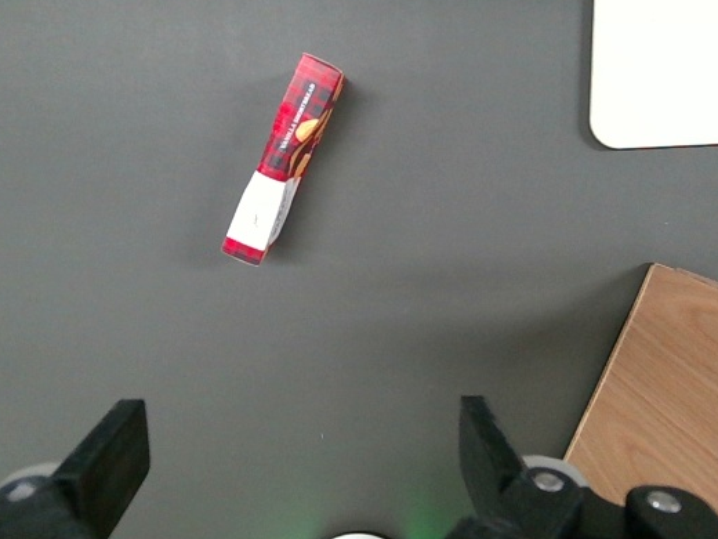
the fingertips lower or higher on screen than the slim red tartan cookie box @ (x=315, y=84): lower
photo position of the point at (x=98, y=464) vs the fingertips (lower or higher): lower
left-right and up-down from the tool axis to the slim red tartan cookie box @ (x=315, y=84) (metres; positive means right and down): [-0.008, -0.129]
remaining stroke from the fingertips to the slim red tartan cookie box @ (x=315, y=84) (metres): 0.366
